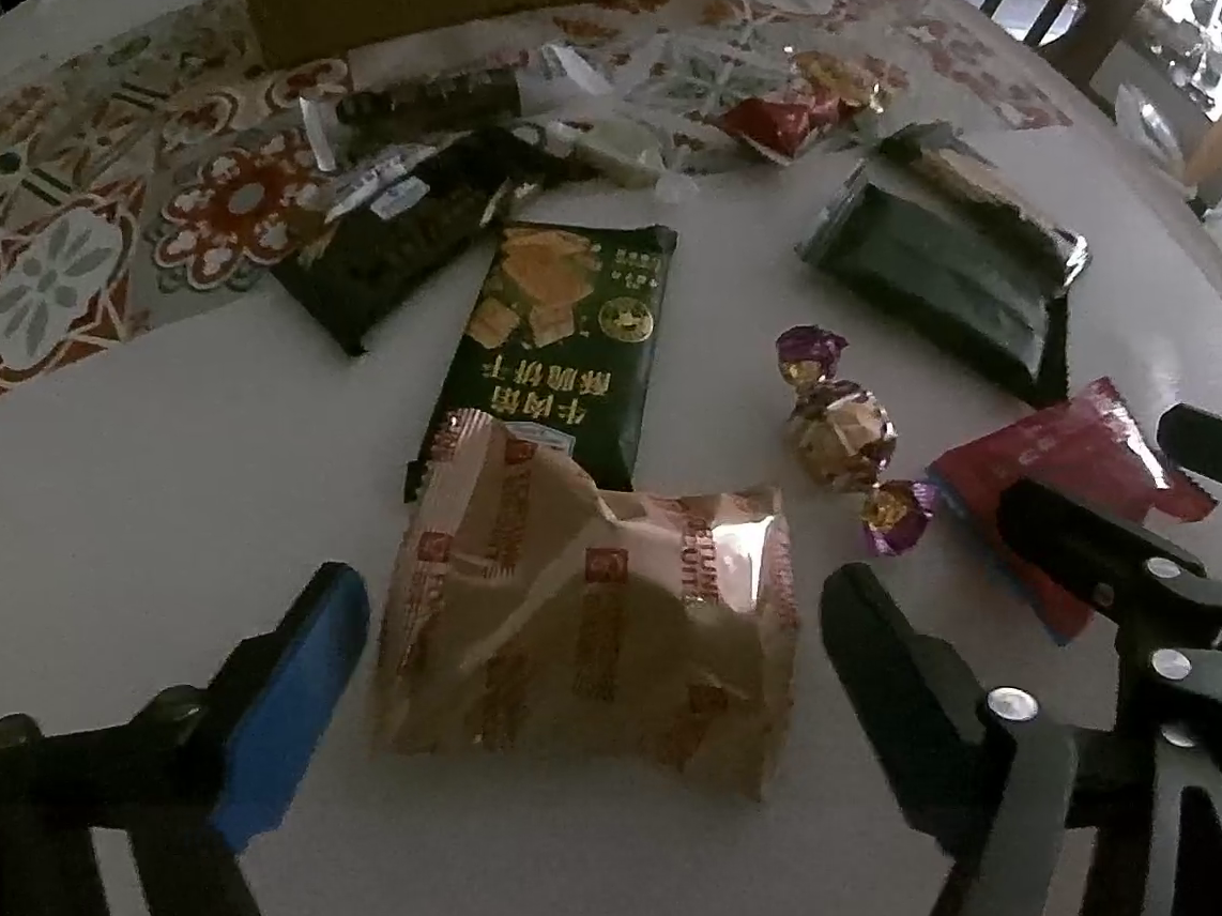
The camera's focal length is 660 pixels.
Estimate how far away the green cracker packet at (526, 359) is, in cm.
15.8
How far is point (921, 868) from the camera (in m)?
0.102
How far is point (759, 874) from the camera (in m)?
0.105
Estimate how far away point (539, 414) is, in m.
0.147
